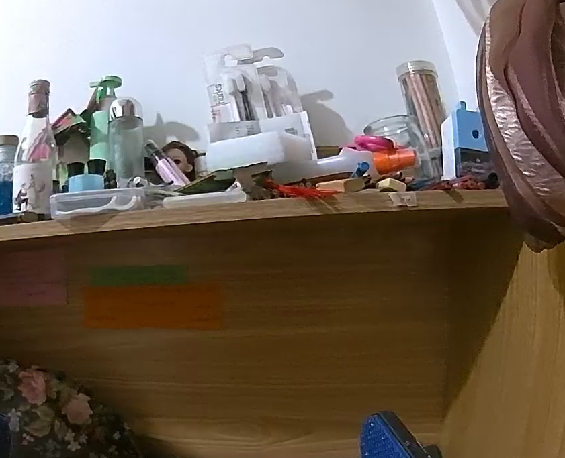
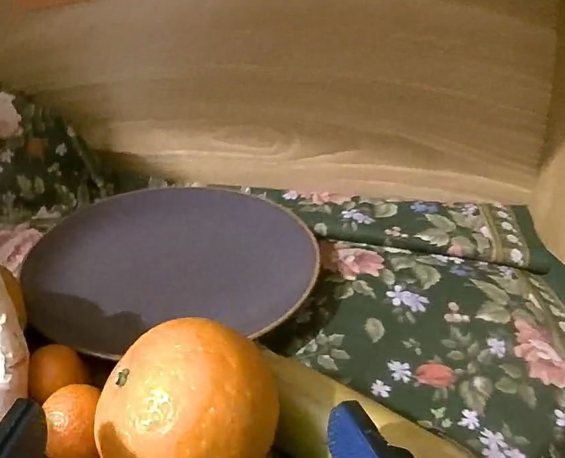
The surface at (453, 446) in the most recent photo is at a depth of 5.1 inches.
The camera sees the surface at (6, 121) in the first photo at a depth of 22.5 inches.
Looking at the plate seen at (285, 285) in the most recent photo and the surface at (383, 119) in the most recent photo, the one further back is the surface at (383, 119) in the most recent photo.
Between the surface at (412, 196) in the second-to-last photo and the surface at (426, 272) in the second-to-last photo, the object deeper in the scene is the surface at (426, 272) in the second-to-last photo.
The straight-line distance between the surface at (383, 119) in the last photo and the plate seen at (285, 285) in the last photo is 8.2 inches.
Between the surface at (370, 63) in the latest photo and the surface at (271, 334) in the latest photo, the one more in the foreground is the surface at (271, 334) in the latest photo.
